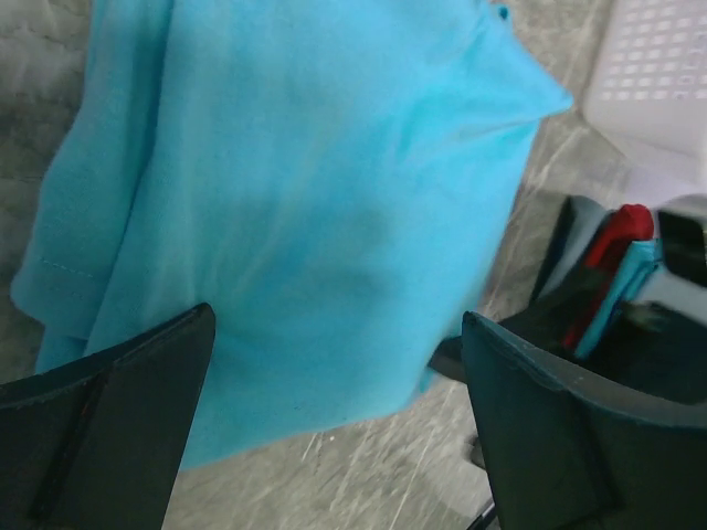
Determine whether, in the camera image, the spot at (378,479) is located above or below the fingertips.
Below.
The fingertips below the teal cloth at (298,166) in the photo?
Yes.
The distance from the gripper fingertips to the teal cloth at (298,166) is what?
0.058 meters.
